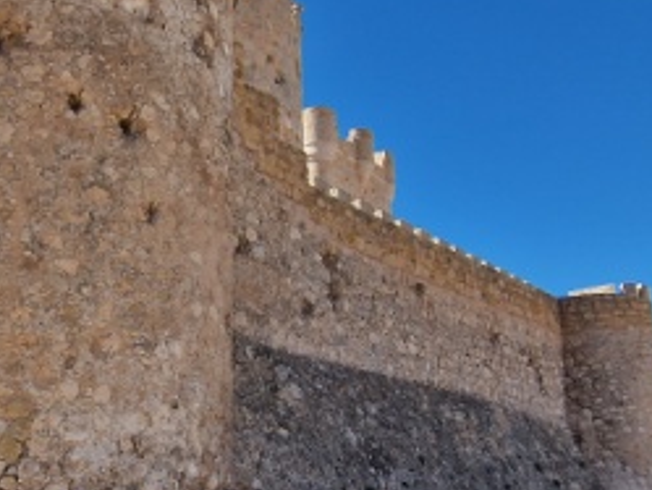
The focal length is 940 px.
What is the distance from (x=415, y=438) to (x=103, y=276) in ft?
26.4

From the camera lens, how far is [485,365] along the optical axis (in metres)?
17.1

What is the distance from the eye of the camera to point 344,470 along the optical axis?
11.5m

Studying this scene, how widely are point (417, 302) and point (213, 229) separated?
811 centimetres

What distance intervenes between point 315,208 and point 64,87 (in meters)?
6.75

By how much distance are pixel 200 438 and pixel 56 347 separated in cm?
142

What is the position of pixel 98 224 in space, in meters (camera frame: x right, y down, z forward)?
(-1.67, -0.16, 6.68)

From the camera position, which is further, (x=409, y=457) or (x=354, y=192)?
(x=354, y=192)

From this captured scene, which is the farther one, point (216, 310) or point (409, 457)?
point (409, 457)

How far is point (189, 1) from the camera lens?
8.05 meters

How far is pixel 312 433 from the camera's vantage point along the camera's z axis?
37.3ft

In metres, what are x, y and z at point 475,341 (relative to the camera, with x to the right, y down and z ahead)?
(2.43, 1.69, 16.91)

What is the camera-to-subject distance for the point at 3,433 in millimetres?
5935

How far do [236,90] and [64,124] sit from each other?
18.6 ft

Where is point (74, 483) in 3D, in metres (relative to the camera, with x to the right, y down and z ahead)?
(-1.69, 1.60, 6.05)

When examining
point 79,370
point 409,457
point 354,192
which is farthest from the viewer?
point 354,192

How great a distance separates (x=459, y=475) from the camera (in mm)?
14329

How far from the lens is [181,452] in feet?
22.2

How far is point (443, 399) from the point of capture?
50.2ft

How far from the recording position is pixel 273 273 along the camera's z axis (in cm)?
1202

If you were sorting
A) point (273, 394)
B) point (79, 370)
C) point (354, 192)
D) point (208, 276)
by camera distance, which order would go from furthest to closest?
point (354, 192), point (273, 394), point (208, 276), point (79, 370)

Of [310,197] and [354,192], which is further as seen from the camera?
[354,192]

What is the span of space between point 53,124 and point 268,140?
5.83 m
